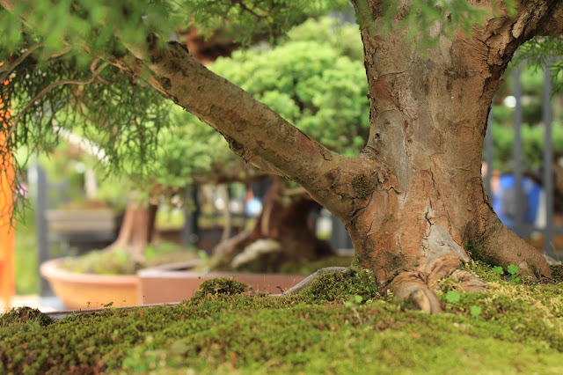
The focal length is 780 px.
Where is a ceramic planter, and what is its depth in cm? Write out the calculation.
Location: (91, 287)
Edge pixels: (41, 275), (138, 296)
Size in pixels = √((138 - 41)² + (296 - 275)²) = 99 px
Real size ≈ 23.2 cm
Depth = focal length × real size / size in pixels = 780 × 23.2 / 99 = 182.8 cm
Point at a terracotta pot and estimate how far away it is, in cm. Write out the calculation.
Location: (190, 282)
Edge pixels: (139, 283), (306, 276)
Size in pixels = √((306 - 139)² + (283 - 276)²) = 167 px
Real size ≈ 35.7 cm
Depth = focal length × real size / size in pixels = 780 × 35.7 / 167 = 166.7 cm
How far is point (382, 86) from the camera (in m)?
1.17
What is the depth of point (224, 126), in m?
1.07
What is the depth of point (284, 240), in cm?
187.1
